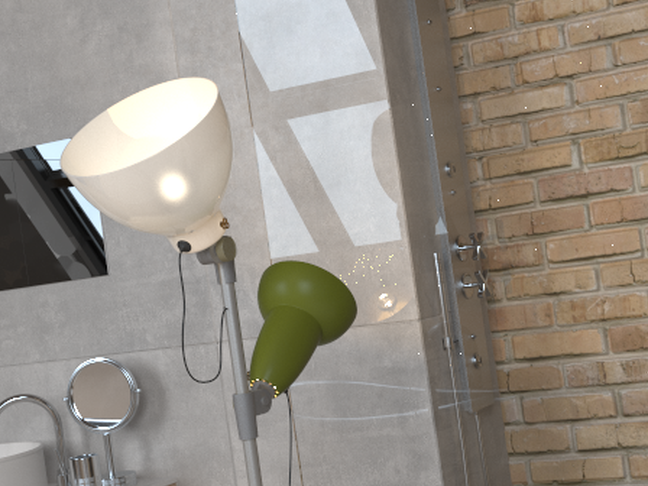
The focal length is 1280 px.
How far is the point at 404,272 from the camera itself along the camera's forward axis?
7.62ft

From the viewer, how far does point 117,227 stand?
3.42m

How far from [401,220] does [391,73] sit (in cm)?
27

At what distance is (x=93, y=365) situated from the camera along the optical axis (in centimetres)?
334

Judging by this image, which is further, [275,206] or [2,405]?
[2,405]

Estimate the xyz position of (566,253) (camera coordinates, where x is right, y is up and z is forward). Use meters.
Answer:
(0.41, -0.02, 2.17)

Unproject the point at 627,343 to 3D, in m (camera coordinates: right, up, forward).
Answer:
(0.51, -0.17, 2.13)

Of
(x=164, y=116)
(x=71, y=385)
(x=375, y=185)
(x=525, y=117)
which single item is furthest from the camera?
(x=71, y=385)

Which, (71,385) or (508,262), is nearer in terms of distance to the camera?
(508,262)

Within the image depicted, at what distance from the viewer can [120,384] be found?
332 cm

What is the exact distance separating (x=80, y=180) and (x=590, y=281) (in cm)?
87

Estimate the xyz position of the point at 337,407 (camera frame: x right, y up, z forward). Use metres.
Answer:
(0.03, -0.31, 2.40)

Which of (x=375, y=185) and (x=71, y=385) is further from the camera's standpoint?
(x=71, y=385)

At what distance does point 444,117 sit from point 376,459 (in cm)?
64

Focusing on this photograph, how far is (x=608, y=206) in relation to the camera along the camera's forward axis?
2133 mm

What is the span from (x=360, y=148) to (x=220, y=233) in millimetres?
444

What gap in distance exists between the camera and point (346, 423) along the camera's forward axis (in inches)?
94.3

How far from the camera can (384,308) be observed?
2.35 m

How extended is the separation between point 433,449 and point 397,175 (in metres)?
0.50

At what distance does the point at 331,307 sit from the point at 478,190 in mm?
332

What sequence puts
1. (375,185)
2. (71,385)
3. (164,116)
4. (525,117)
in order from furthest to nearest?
1. (71,385)
2. (375,185)
3. (525,117)
4. (164,116)

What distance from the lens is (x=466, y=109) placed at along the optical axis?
2.25 metres

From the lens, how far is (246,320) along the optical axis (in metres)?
3.24
